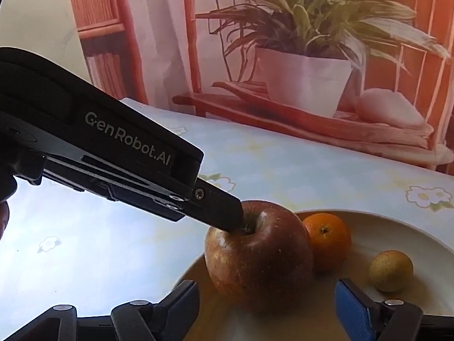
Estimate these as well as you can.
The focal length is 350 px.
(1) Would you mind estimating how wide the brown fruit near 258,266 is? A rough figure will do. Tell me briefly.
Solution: Around 6 cm across.
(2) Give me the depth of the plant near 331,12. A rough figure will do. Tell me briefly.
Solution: About 37 cm from the camera.
